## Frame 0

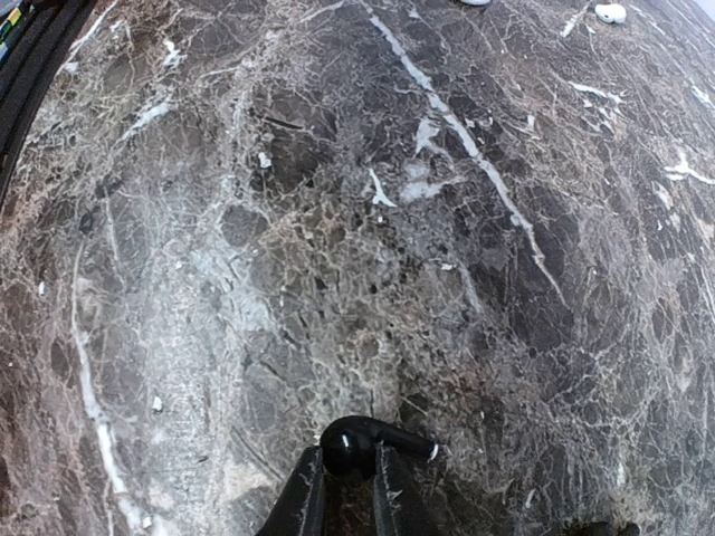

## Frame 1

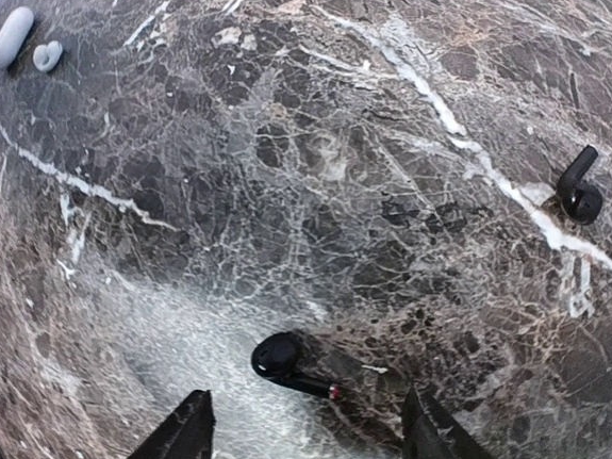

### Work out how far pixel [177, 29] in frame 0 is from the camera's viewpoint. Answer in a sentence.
The z-distance from the camera to pixel [177, 29] in frame 0 is 17.5 centimeters.

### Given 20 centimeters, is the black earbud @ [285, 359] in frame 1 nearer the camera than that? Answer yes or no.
yes

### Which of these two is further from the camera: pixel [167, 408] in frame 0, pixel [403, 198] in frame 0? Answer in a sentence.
For pixel [167, 408] in frame 0 versus pixel [403, 198] in frame 0, the deeper object is pixel [403, 198] in frame 0.

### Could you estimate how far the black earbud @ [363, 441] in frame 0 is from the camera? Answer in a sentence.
The camera sees the black earbud @ [363, 441] in frame 0 at a depth of 9.5 centimeters.

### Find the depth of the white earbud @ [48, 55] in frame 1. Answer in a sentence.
Relative to the camera, the white earbud @ [48, 55] in frame 1 sits at a depth of 20.6 centimeters.

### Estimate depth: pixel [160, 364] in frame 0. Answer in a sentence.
Seen from the camera, pixel [160, 364] in frame 0 lies at a depth of 11.3 centimeters.

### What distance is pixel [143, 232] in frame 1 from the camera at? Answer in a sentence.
The range from the camera to pixel [143, 232] in frame 1 is 15.6 centimeters.

